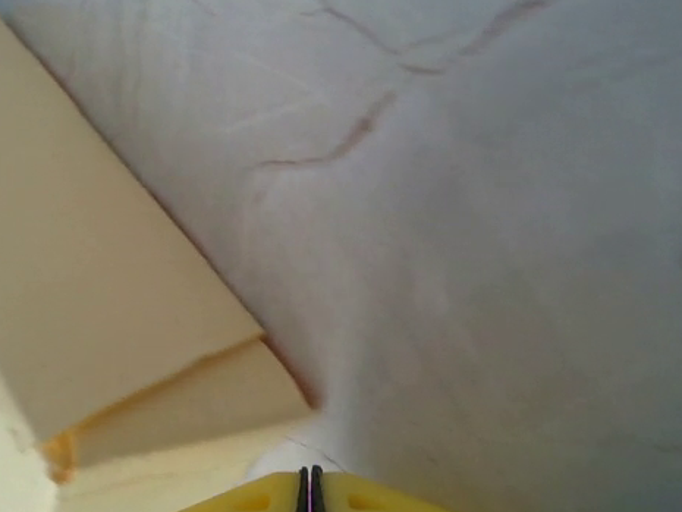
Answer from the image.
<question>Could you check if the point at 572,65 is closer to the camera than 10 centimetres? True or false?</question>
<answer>true</answer>
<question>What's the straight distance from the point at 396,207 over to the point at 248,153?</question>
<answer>2.8 centimetres</answer>
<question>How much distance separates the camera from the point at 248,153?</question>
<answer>9.0 centimetres</answer>
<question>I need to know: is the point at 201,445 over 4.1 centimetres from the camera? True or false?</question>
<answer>true</answer>
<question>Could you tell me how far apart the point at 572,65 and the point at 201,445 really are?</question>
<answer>6.9 centimetres</answer>
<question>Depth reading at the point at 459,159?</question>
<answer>6.8 centimetres</answer>
